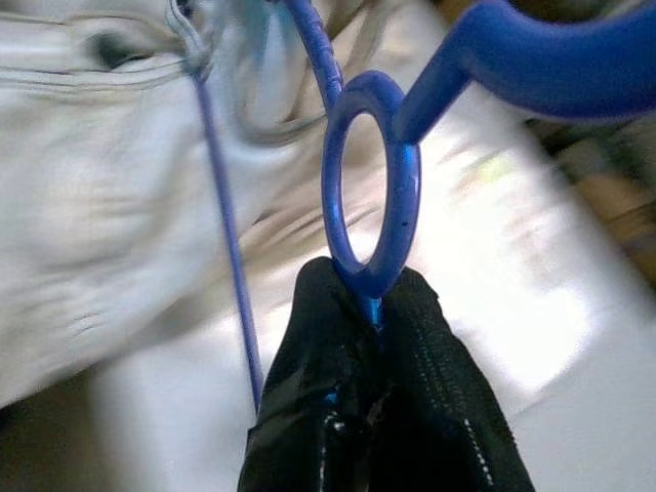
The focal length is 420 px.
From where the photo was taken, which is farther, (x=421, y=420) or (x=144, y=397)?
(x=144, y=397)

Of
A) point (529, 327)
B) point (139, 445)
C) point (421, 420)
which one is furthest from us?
point (529, 327)

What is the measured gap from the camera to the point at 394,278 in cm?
7.1

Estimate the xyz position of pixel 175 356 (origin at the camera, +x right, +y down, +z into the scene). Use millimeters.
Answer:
(-98, 73, 269)

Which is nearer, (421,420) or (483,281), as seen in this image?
(421,420)

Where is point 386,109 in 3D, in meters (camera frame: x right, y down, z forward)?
(0.009, -0.020, 0.063)

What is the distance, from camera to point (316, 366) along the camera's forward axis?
2.41 inches

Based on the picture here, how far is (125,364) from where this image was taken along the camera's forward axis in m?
0.252

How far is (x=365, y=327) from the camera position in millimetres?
70

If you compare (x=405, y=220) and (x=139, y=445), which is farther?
(x=139, y=445)

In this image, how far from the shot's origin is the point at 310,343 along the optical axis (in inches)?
2.57

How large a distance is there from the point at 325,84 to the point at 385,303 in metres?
0.047

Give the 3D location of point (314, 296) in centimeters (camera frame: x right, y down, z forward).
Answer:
(-0.2, 0.9, 7.4)

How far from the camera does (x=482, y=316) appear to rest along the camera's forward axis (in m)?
0.445

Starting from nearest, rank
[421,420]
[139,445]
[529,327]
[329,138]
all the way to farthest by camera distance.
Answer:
[421,420]
[329,138]
[139,445]
[529,327]

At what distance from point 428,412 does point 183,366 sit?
0.792ft

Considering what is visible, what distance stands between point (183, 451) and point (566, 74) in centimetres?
26.3

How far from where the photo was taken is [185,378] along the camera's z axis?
26.3cm

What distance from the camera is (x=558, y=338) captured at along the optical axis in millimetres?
496

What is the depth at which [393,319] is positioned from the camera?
6.9 cm

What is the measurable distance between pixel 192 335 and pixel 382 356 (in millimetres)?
238

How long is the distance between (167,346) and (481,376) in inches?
9.72
